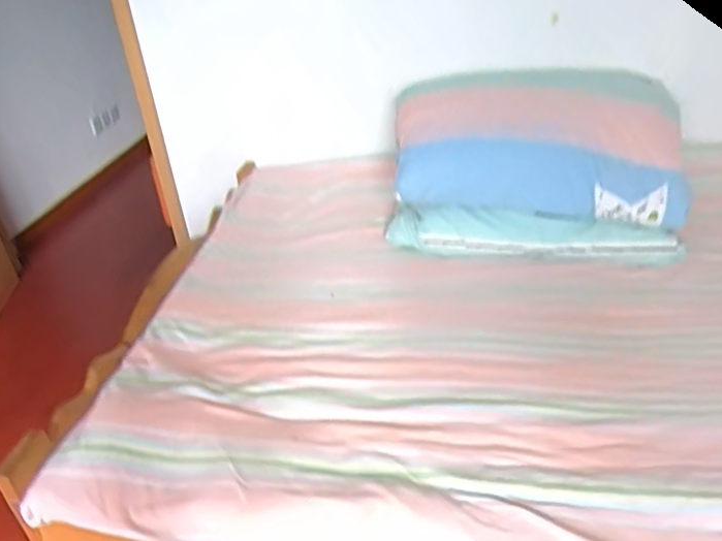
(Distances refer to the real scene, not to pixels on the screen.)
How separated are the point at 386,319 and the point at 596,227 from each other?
509 millimetres

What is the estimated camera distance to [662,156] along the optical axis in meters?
1.401

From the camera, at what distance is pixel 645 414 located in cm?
102.9

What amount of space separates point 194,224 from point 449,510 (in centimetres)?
190.8

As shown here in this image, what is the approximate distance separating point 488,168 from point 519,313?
0.318 meters

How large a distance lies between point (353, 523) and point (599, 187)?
0.875m

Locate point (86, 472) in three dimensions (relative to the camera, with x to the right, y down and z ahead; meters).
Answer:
(-0.442, 0.325, 0.933)

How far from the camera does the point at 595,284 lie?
54.18 inches

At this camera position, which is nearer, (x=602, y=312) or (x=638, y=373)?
(x=638, y=373)

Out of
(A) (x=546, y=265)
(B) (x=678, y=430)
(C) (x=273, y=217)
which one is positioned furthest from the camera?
(C) (x=273, y=217)

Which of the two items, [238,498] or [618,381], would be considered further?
[618,381]

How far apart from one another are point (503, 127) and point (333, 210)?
657mm

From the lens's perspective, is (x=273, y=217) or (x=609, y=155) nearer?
(x=609, y=155)

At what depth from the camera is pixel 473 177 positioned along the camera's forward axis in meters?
1.339

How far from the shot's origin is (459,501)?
0.887 meters

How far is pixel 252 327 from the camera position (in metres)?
1.266

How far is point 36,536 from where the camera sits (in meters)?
0.940

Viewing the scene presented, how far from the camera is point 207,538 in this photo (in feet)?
2.848

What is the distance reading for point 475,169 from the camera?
133.2cm

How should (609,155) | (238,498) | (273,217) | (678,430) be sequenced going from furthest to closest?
1. (273,217)
2. (609,155)
3. (678,430)
4. (238,498)

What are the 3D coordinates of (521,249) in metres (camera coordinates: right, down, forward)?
(0.366, -0.049, 1.417)

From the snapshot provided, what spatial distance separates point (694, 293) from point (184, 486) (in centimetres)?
109.6

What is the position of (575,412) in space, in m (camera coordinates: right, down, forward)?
(0.363, 0.242, 1.053)
